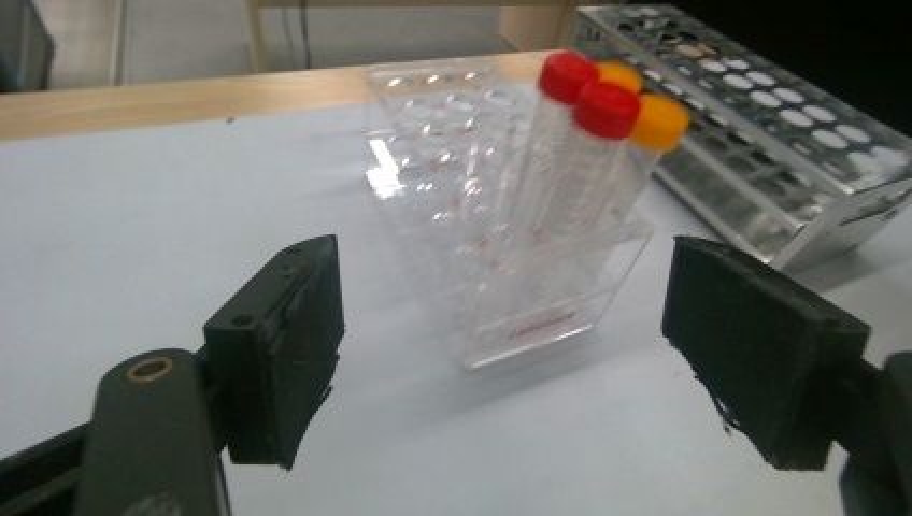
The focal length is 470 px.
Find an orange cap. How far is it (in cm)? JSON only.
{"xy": [663, 121], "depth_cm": 15.8}
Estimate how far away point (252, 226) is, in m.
0.26
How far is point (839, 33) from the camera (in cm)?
98.9
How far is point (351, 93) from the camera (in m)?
0.42
